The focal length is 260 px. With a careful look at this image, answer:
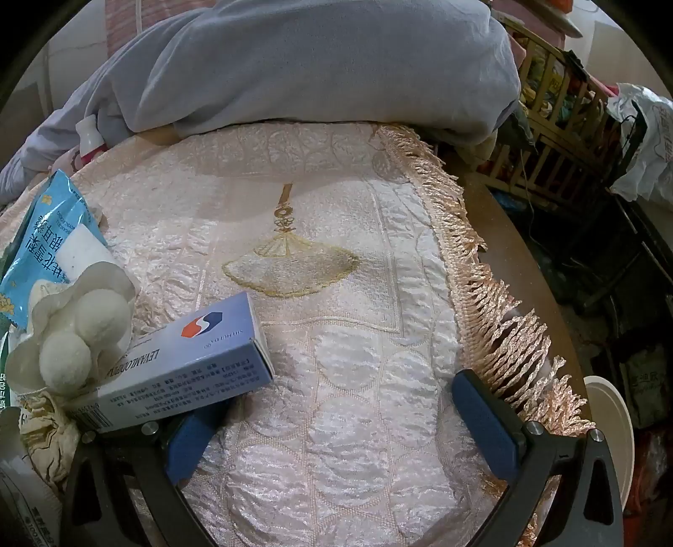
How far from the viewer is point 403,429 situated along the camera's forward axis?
88mm

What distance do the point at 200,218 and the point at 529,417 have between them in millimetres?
223

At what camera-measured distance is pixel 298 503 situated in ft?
0.229

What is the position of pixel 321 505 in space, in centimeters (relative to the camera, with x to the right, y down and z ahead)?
(-0.6, 7.4, 7.1)

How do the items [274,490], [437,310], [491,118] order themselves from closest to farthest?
1. [274,490]
2. [437,310]
3. [491,118]

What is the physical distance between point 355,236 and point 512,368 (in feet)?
0.331

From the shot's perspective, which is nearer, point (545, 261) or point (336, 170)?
point (336, 170)

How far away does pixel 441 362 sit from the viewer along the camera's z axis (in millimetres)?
100

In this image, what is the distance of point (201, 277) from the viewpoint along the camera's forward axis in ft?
0.415

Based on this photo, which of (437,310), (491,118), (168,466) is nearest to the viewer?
(168,466)

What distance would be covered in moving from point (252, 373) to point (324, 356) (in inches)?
1.39

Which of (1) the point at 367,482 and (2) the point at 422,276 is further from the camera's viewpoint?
(2) the point at 422,276

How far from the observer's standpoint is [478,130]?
0.579 ft

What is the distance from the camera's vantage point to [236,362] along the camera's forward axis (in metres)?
0.068

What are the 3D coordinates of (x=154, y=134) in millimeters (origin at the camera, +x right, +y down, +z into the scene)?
(-238, -211, 220)

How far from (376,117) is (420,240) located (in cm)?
12.4

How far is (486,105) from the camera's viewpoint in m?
0.145

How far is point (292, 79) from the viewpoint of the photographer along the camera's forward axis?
0.439 feet

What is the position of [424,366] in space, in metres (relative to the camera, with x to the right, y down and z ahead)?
(0.035, 0.028, 0.099)

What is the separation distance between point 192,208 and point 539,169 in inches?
42.15

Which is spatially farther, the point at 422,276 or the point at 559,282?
the point at 559,282

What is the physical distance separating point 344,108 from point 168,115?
190 millimetres

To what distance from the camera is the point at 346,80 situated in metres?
0.135
